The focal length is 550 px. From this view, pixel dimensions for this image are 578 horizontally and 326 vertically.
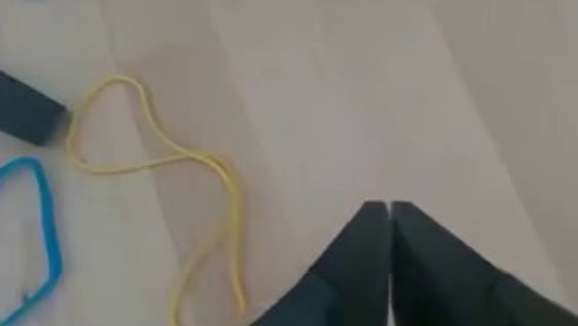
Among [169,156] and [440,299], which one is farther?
[169,156]

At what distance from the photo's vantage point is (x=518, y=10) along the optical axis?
0.235 metres

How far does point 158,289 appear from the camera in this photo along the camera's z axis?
22.8 cm

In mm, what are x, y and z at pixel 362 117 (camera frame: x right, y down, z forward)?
(32, -20, 233)

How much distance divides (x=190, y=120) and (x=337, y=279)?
177 millimetres

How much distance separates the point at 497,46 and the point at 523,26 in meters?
0.015

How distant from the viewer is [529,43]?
0.231 meters

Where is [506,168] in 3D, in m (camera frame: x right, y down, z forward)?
(0.091, 0.002, 0.222)

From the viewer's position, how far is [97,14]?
0.255 m

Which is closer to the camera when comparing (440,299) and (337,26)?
(440,299)

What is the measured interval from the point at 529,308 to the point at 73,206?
0.691 feet

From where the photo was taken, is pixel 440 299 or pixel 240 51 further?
pixel 240 51

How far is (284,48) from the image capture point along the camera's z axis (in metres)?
0.242

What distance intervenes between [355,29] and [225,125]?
7.2 cm

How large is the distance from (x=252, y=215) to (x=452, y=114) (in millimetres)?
95

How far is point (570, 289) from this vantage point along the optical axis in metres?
0.211

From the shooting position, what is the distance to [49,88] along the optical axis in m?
0.250

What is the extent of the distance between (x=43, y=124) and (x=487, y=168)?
18.7 cm

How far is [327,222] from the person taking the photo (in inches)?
8.90

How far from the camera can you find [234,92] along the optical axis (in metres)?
0.241

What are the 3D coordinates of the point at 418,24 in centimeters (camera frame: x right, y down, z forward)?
(5.8, -6.2, 23.8)
